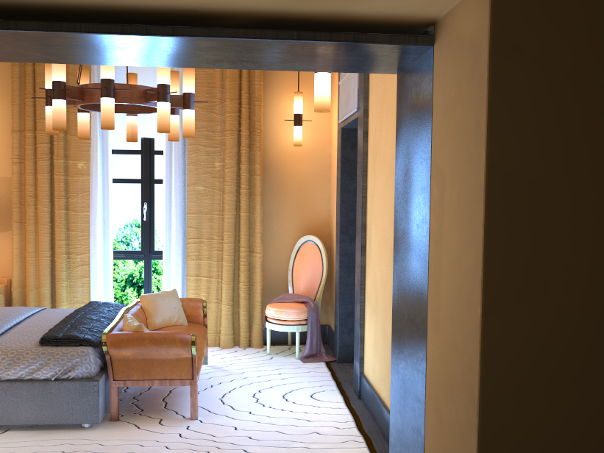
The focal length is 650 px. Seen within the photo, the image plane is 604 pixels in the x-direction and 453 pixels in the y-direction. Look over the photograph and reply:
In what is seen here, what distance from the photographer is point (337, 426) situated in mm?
4313

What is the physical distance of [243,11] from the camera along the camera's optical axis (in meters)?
2.37

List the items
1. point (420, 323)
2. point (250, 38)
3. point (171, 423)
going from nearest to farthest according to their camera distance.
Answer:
1. point (250, 38)
2. point (420, 323)
3. point (171, 423)

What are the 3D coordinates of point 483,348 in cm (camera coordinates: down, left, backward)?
(37, -55, -198)

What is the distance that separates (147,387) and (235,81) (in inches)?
119

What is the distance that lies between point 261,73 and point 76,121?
1.86 meters

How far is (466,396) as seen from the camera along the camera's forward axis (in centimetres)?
209

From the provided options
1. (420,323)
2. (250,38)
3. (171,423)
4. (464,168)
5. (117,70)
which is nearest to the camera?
(464,168)

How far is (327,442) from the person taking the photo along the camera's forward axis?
4.04 m

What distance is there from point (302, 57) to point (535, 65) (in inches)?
41.6

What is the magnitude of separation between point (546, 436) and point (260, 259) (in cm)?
466

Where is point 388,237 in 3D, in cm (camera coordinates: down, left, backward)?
(7, -55, -419)

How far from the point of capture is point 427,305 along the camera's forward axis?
8.32ft

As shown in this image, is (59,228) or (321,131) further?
(321,131)

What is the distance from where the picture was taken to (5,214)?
6.45m

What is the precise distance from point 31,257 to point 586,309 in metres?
5.51

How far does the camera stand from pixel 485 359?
1.98 metres

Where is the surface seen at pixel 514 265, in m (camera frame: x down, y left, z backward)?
(0.12, -0.64, -1.98)

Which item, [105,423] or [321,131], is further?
[321,131]

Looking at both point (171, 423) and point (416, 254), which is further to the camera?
point (171, 423)

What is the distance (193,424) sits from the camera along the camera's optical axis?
4.32m

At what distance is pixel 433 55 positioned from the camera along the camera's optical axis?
249cm

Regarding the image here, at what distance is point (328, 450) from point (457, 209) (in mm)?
2244
